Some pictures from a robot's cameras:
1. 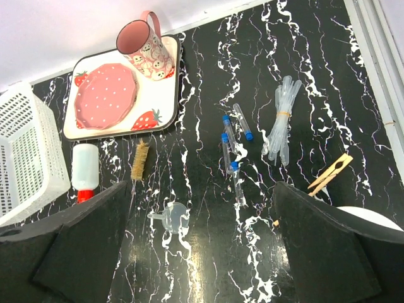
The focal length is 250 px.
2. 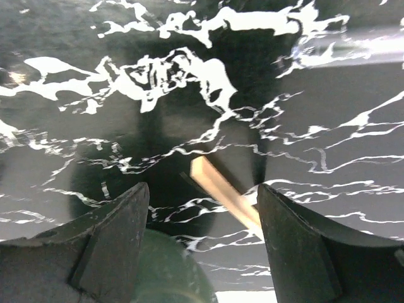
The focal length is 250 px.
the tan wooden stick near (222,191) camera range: 5.5 inches.
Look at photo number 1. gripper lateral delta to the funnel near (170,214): 2.7 inches left.
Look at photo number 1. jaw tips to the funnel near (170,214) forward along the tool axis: 6.2 inches.
